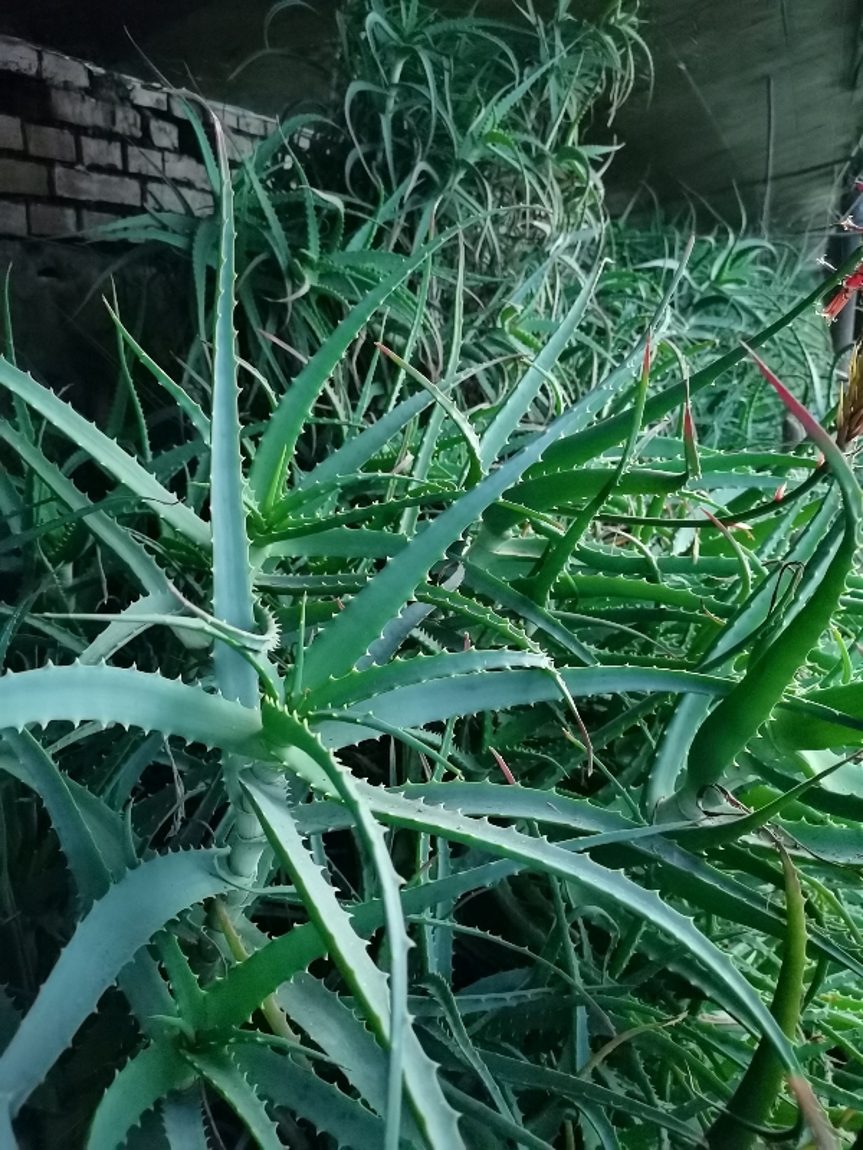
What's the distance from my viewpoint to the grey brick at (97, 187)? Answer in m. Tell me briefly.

It's 2.36 metres away.

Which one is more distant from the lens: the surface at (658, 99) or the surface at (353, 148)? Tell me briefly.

That would be the surface at (658, 99).

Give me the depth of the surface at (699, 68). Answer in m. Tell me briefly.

The depth is 3.00 metres.

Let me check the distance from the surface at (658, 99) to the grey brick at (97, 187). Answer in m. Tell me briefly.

Around 1.78 metres.

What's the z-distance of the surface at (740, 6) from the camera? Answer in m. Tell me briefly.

It's roughly 2.77 metres from the lens.

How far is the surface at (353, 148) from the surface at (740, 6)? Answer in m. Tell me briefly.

They're about 1.13 metres apart.

